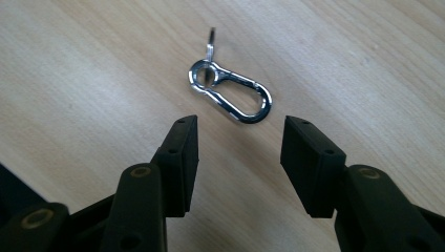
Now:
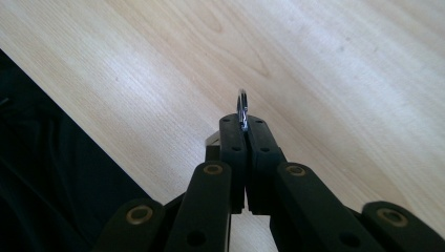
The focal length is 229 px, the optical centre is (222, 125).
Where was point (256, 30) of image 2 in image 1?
[260, 39]
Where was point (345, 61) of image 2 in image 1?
[372, 76]
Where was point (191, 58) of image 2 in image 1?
[175, 75]
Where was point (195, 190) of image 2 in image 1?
on the gripper
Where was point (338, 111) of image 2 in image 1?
[367, 139]
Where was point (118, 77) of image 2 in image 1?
[71, 103]
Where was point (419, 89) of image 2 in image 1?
out of view
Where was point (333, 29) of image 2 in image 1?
[355, 37]
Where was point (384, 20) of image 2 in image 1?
[415, 25]
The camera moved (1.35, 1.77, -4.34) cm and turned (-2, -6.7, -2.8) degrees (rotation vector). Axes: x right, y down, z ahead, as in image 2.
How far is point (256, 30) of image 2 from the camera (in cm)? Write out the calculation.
In image 1: (260, 39)
Lens distortion: small
Without the rotation = (260, 39) rotated by (2, 6.7, 2.8) degrees = (294, 30)
Shift in x = 294 - 256 = 38 px
Pixels from centre = 294 - 222 = 72 px
Depth = (focal length × move right - pixels from centre × move ahead) / shift = (229 × 1.35 - 72 × (-4.34)) / 38 = (309.15 - (-312.48)) / 38 = 621.63 / 38 = 16.4 cm
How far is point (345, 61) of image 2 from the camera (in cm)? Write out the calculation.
In image 1: (372, 76)
Lens distortion: small
Without the rotation = (372, 76) rotated by (2, 6.7, 2.8) degrees = (418, 72)
Shift in x = 418 - 345 = 73 px
Pixels from centre = 418 - 222 = 196 px
Depth = (focal length × move right - pixels from centre × move ahead) / shift = (229 × 1.35 - 196 × (-4.34)) / 73 = (309.15 - (-850.64)) / 73 = 1159.79 / 73 = 15.9 cm
